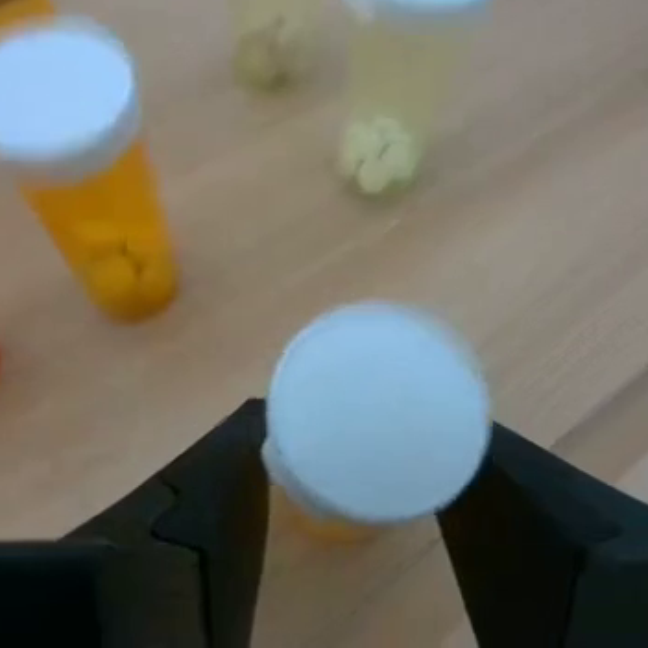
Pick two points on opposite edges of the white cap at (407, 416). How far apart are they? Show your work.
Actual size ≈ 2.8 cm
Edges: (267, 403), (490, 424)
Apparent size = √((490 - 267)² + (424 - 403)²) = 224 px
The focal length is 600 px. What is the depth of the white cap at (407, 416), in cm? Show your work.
Depth = focal length × actual size / apparent size = 600 × 2.8 / 224 = 7.5 cm
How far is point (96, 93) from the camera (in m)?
0.089
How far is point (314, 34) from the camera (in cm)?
18.1
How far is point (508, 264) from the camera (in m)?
0.150
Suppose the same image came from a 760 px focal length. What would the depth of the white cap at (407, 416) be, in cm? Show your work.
Depth = focal length × actual size / apparent size = 760 × 2.8 / 224 = 9.5 cm
